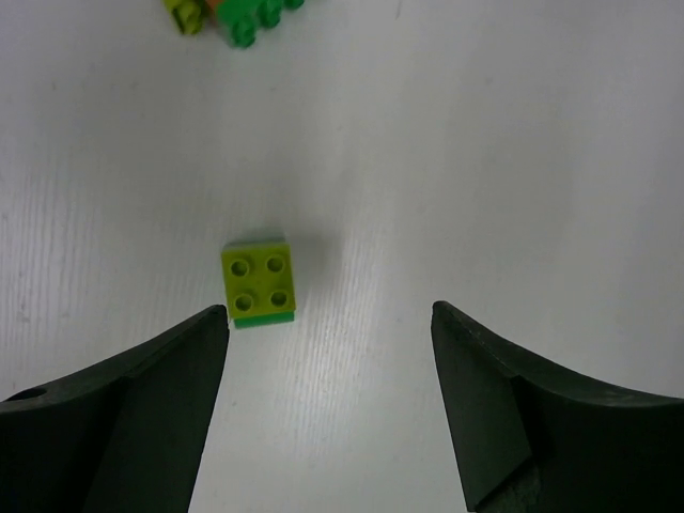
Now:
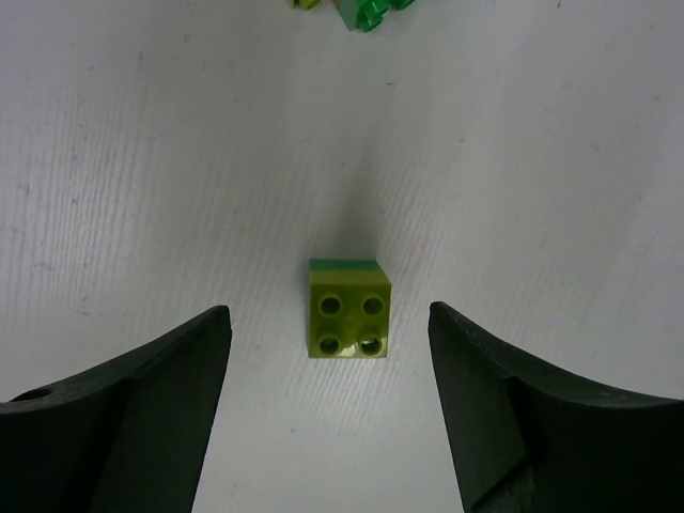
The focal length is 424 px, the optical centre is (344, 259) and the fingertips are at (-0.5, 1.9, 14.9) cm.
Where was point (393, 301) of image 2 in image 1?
[296, 263]
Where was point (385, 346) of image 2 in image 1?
[291, 298]
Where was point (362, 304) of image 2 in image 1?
[266, 264]
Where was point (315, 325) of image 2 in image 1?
[230, 288]
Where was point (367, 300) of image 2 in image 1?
[269, 260]
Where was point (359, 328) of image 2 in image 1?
[267, 285]
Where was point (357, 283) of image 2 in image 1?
[260, 248]
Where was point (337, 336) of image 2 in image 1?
[249, 294]
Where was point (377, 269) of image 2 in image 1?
[282, 241]
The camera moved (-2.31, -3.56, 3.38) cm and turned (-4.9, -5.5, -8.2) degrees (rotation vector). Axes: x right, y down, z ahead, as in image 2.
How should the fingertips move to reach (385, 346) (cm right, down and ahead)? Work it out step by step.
In image 1: (291, 298)
Lens distortion: small
Without the rotation = (291, 298) rotated by (4.9, 5.5, 8.2) degrees = (330, 257)
Shift in y = 257 - 346 = -89 px
Pixels from centre = 257 - 259 = -2 px
Depth = (focal length * move down - pixels from centre * move ahead) / shift = (424 * (-3.56) - (-2) * 3.38) / (-89) = (-1509.44 - (-6.76)) / (-89) = -1502.68 / (-89) = 16.9 cm
Right of the camera = (x - centre x) * depth / focal length = (385 - 344) * 16.9 / 424 = 1.6 cm
Down from the camera = (y - centre y) * depth / focal length = (346 - 259) * 16.9 / 424 = 3.5 cm
From the fingertips = (right, down, depth) - fingertips = (1.6, 3.5, 16.9) - (-0.5, 1.9, 14.9) = (2.1, 1.6, 2.0) cm
Would the fingertips close on that exact spot? no
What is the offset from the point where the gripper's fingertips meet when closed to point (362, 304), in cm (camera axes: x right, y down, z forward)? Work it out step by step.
In image 1: (266, 264)
Lens distortion: small
Without the rotation = (266, 264) rotated by (4.9, 5.5, 8.2) degrees = (310, 220)
Shift in y = 220 - 304 = -84 px
Pixels from centre = 220 - 259 = -39 px
Depth = (focal length * move down - pixels from centre * move ahead) / shift = (424 * (-3.56) - (-39) * 3.38) / (-84) = (-1509.44 - (-131.82)) / (-84) = -1377.62 / (-84) = 16.4 cm
Right of the camera = (x - centre x) * depth / focal length = (362 - 344) * 16.4 / 424 = 0.7 cm
Down from the camera = (y - centre y) * depth / focal length = (304 - 259) * 16.4 / 424 = 1.7 cm
From the fingertips = (right, down, depth) - fingertips = (0.7, 1.7, 16.4) - (-0.5, 1.9, 14.9) = (1.2, -0.2, 1.5) cm
Would the fingertips close on that exact spot? maybe
